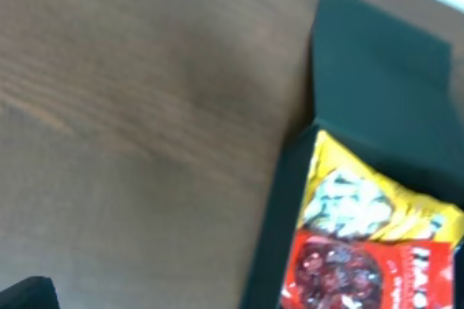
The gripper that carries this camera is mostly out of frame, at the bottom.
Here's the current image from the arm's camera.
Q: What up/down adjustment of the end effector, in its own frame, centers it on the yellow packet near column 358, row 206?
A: It's 15 centimetres down in the gripper's frame.
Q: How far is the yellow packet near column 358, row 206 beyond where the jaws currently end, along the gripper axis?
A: 26 centimetres ahead.
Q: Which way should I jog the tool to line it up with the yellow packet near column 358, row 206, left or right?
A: Right!
